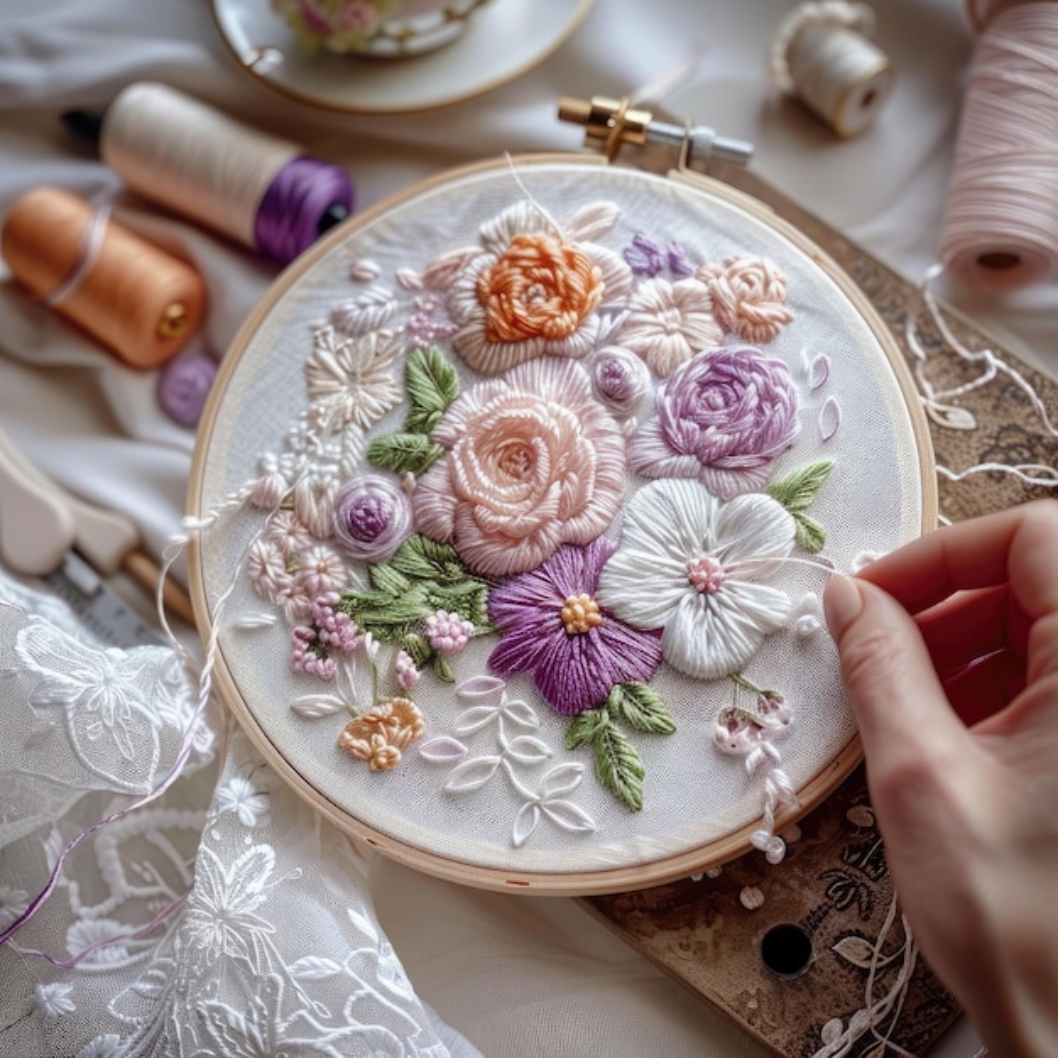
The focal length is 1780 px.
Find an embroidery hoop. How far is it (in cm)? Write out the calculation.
Pixel: (462, 820)
Edges: (457, 881), (654, 176)
Size in the image = sqrt((654 - 457)^2 + (881 - 176)^2) = 732 px
Real size: about 17.0 cm
Depth = focal length * real size / size in the image = 1780 * 17.0 / 732 = 41.3 cm
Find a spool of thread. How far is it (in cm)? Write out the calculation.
Pixel: (220, 169)
Edges: (71, 112), (338, 220)
Size in the image = sqrt((338 - 71)^2 + (220 - 112)^2) = 288 px
Real size: about 8.2 cm
Depth = focal length * real size / size in the image = 1780 * 8.2 / 288 = 50.7 cm
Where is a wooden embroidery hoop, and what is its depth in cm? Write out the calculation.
Pixel: (218, 567)
Edges: (406, 861), (624, 171)
Size in the image = sqrt((624 - 406)^2 + (861 - 171)^2) = 724 px
Real size: about 16.7 cm
Depth = focal length * real size / size in the image = 1780 * 16.7 / 724 = 41.1 cm
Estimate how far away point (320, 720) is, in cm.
40.8
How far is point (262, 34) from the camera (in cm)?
52.3
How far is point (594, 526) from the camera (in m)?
0.407
